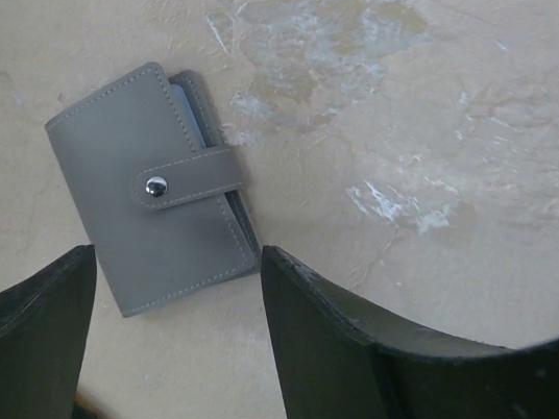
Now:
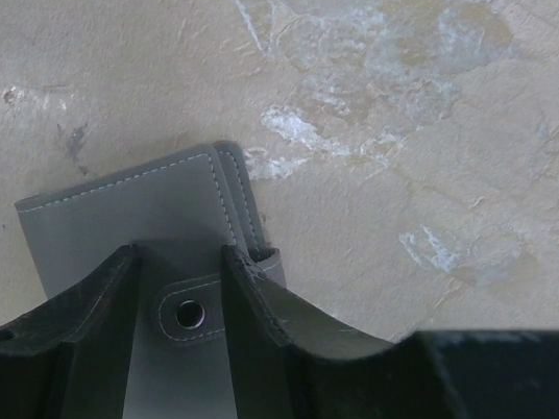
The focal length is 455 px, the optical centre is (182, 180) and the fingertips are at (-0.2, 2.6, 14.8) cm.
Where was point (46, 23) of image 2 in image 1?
[84, 47]
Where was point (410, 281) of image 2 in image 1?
[359, 228]
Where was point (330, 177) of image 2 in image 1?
[284, 143]
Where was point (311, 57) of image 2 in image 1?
[263, 54]
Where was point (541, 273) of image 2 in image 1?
[480, 221]
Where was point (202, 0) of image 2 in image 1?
[183, 21]
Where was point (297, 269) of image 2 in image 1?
[265, 215]
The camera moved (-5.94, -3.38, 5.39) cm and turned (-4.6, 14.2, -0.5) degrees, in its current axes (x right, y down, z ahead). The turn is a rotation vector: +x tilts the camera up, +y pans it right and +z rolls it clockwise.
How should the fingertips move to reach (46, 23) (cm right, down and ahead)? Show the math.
Same point in image 1: (84, 47)
Lens distortion: small
Without the rotation = (84, 47) rotated by (4.6, -14.2, 0.5) degrees = (-47, -10)
Disparity in x = -47 - 46 = -93 px
Pixels from centre = -47 - 182 = -229 px
Depth = (focal length × move right - pixels from centre × move ahead) / disparity = (455 × (-5.94) - (-229) × 5.39) / (-93) = (-2702.7 - (-1234.31)) / (-93) = -1468.39 / (-93) = 15.8 cm
Right of the camera = (x - centre x) × depth / focal length = (46 - 182) × 15.8 / 455 = -4.7 cm
Down from the camera = (y - centre y) × depth / focal length = (23 - 180) × 15.8 / 455 = -5.5 cm
From the fingertips = (right, down, depth) - fingertips = (-4.7, -5.5, 15.8) - (-0.2, 2.6, 14.8) = (-4.5, -8.1, 1.0) cm
Between the fingers? no
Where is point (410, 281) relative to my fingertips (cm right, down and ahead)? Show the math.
Same point in image 1: (359, 228)
Lens distortion: small
Without the rotation = (359, 228) rotated by (4.6, -14.2, 0.5) degrees = (237, 190)
Disparity in x = 237 - 410 = -173 px
Pixels from centre = 237 - 182 = 55 px
Depth = (focal length × move right - pixels from centre × move ahead) / disparity = (455 × (-5.94) - 55 × 5.39) / (-173) = (-2702.7 - 296.45) / (-173) = -2999.15 / (-173) = 17.3 cm
Right of the camera = (x - centre x) × depth / focal length = (410 - 182) × 17.3 / 455 = 8.7 cm
Down from the camera = (y - centre y) × depth / focal length = (281 - 180) × 17.3 / 455 = 3.8 cm
From the fingertips = (right, down, depth) - fingertips = (8.7, 3.8, 17.3) - (-0.2, 2.6, 14.8) = (8.9, 1.2, 2.5) cm
Between the fingers? no
